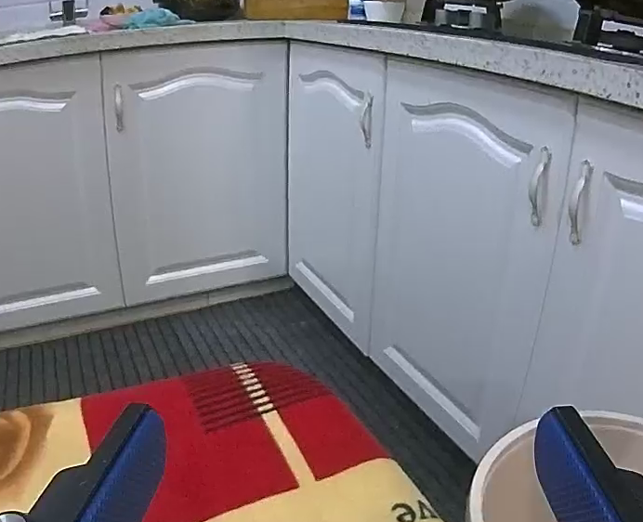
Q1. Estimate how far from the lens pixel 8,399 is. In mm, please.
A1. Maybe 1164 mm.

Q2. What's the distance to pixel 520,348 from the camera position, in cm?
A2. 80.8 cm.

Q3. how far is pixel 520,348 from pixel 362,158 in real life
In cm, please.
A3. They're about 51.5 cm apart.

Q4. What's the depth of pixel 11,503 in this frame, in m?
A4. The camera is 0.307 m from pixel 11,503.

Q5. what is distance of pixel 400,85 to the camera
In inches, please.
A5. 38.2 in, roughly.

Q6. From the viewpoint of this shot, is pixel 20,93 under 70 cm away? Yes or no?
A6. no

